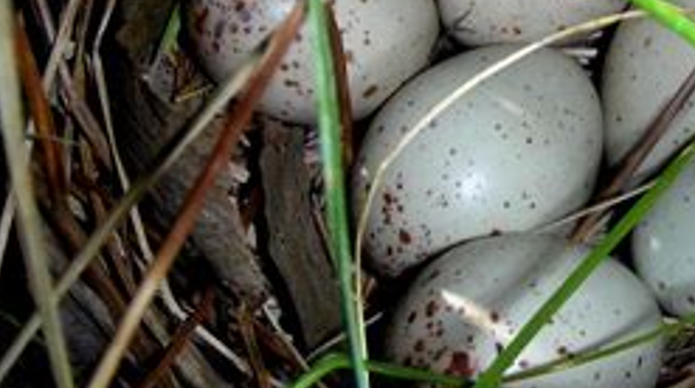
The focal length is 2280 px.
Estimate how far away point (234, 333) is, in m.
0.310
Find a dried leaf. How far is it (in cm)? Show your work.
Position in the image: (167, 127)
Edges: (122, 1), (243, 299)
Apparent size = √((243 - 122)² + (299 - 1)²) = 322 px
Real size ≈ 4.4 cm
Depth = focal length × real size / apparent size = 2280 × 4.4 / 322 = 31.2 cm
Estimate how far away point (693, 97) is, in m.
0.313
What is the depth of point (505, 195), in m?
0.303
